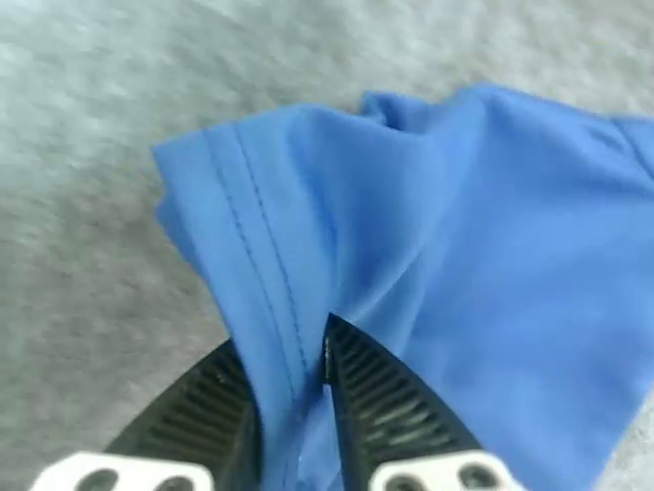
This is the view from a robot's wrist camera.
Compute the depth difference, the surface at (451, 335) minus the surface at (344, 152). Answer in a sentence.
Behind the surface at (344, 152), at a greater camera distance, sits the surface at (451, 335), by 0.026 meters.

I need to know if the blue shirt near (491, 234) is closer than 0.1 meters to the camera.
nope

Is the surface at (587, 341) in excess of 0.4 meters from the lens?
nope

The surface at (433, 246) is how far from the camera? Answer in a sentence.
The surface at (433, 246) has a depth from the camera of 0.145 meters.

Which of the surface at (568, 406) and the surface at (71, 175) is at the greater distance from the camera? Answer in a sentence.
Out of the surface at (568, 406) and the surface at (71, 175), the one further from the camera is the surface at (568, 406).

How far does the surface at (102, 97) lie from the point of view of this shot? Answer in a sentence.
Along the camera's viewing axis, the surface at (102, 97) is 0.122 meters out.

